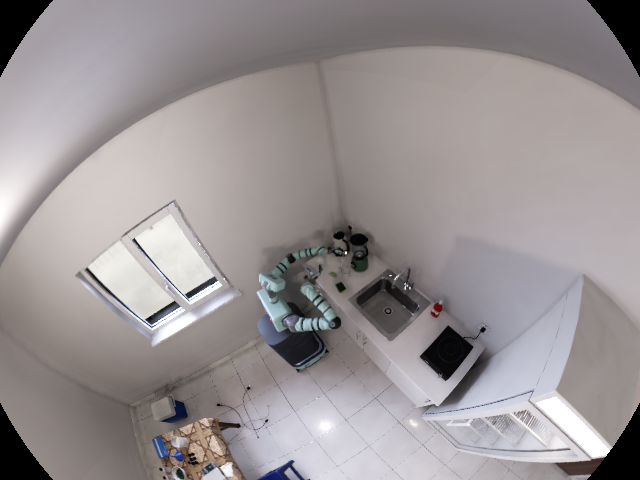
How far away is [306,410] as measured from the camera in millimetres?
1849

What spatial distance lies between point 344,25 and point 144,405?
4.349 m

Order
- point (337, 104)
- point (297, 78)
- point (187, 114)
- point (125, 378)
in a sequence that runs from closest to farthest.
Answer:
point (187, 114) < point (297, 78) < point (337, 104) < point (125, 378)

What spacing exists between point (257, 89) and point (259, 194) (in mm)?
797

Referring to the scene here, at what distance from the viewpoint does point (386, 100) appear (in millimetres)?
1045

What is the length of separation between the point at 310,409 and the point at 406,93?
9.363 ft

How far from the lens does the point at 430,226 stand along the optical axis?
4.268ft

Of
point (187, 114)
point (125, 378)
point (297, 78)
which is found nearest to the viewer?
point (187, 114)

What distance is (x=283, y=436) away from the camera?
1.633 meters

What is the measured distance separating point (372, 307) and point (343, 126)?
1.585 m

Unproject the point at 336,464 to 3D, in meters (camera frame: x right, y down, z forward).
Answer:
(0.167, 2.270, 1.334)

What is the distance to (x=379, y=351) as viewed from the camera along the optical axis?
1648 mm

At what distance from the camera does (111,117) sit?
1.213ft

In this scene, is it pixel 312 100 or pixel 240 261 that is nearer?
pixel 312 100

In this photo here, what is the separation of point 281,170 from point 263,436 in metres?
2.740

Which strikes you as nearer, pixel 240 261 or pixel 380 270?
pixel 240 261

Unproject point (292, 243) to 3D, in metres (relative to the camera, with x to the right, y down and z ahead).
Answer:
(-0.265, 0.034, 2.071)

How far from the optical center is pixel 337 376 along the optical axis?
210.4 cm

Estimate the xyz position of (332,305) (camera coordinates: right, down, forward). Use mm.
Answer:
(132, 694, 2219)

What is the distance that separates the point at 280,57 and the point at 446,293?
185.0cm

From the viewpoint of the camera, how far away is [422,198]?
124.5 cm

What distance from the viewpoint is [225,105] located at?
1119mm

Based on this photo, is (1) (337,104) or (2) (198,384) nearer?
(1) (337,104)
